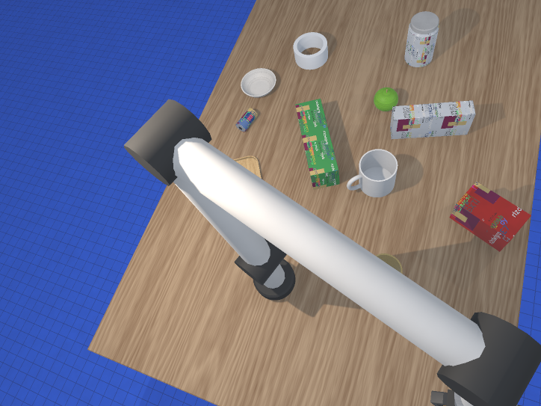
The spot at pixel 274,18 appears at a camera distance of 133.1 cm.
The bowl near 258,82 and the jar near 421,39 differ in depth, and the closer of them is the jar.
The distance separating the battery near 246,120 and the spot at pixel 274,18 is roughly 42.1 cm.
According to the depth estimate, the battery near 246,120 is 114.0 cm from the camera.
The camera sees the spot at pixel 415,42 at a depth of 107.1 cm.
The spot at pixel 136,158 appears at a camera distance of 50.7 cm.
